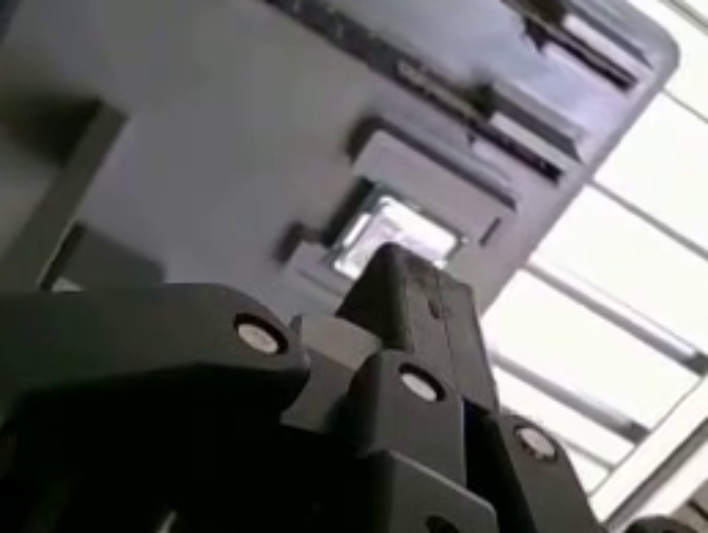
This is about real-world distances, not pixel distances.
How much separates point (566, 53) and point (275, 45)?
9.1cm

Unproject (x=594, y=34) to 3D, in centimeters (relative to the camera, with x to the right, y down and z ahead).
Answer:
(7.1, -6.9, 32.7)

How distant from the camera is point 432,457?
4.20 inches

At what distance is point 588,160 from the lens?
14.54 inches

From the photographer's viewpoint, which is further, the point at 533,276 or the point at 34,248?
the point at 533,276

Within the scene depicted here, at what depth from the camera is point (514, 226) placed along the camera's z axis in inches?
14.88

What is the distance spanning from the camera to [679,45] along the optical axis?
0.36 meters

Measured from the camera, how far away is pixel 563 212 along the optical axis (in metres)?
0.38

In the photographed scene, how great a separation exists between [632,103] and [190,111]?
0.14 m

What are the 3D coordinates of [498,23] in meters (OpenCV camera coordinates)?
(0.045, -0.076, 0.347)

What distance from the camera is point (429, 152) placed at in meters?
0.36

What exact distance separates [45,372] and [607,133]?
11.85 inches

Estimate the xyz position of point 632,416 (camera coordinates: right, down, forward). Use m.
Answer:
(0.111, 0.060, 0.428)

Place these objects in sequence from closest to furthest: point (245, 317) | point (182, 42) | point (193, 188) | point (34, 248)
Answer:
1. point (245, 317)
2. point (34, 248)
3. point (182, 42)
4. point (193, 188)

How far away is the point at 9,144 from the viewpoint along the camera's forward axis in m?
0.37

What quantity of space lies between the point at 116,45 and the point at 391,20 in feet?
0.29

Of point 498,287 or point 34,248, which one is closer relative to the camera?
point 34,248

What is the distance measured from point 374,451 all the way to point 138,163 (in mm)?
285

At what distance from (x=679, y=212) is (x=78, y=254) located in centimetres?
20.9

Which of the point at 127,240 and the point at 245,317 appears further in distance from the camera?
the point at 127,240

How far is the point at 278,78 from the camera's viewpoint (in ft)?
1.17

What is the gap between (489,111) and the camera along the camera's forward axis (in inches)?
14.08

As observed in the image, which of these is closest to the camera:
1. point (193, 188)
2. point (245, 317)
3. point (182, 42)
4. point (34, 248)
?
point (245, 317)
